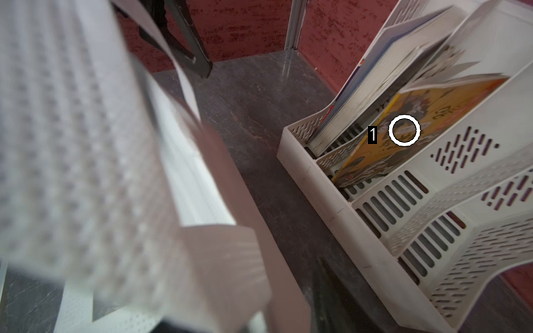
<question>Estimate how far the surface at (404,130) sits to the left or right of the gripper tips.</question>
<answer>right by 18.5cm</answer>
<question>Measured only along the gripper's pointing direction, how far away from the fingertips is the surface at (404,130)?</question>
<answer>17.9cm</answer>
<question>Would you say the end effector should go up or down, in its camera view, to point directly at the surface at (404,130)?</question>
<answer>up</answer>
